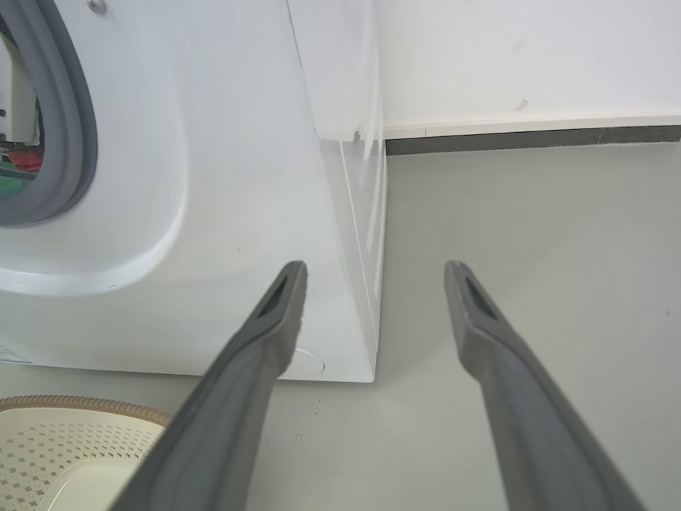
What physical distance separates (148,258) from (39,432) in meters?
0.295

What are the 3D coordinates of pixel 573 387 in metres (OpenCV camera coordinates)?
(0.308, 0.175, 0.434)

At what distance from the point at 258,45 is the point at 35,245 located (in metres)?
0.327

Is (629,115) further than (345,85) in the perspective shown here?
Yes

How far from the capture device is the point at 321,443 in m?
0.454

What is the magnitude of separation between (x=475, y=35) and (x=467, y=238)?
395 millimetres

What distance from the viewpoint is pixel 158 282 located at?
33.2cm

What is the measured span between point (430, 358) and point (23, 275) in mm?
497

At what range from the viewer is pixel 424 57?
0.696 m

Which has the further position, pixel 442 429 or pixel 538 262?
pixel 538 262

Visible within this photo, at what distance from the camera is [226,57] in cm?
17.2

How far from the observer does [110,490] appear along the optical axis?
1.472 feet

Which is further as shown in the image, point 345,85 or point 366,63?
point 366,63

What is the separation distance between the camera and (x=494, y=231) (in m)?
0.643

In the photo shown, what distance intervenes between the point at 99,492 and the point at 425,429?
41.9 centimetres

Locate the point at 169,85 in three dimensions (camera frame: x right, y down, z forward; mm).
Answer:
(-90, -90, 190)

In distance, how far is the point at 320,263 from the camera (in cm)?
28.4

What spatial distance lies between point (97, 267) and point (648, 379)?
0.665 meters

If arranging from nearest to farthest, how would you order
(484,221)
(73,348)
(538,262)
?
1. (73,348)
2. (538,262)
3. (484,221)

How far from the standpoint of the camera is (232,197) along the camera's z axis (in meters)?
0.241

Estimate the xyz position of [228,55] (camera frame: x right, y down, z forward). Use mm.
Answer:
(-54, -97, 171)

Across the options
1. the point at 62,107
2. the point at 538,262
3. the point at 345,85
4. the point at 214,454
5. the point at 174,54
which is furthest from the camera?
the point at 538,262

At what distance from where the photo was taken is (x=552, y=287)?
54.1 centimetres
